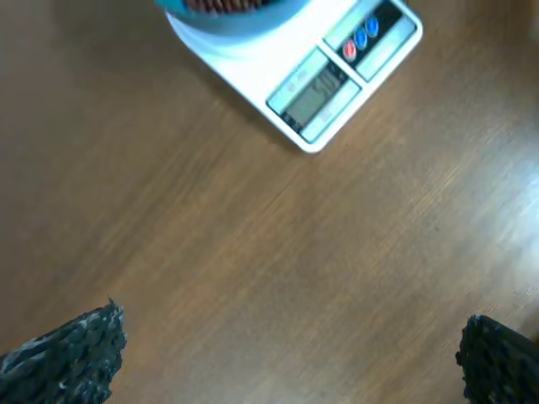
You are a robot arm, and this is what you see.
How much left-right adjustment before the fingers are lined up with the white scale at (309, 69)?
0.9cm right
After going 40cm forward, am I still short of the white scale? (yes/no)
no
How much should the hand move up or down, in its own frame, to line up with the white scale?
3.8cm up
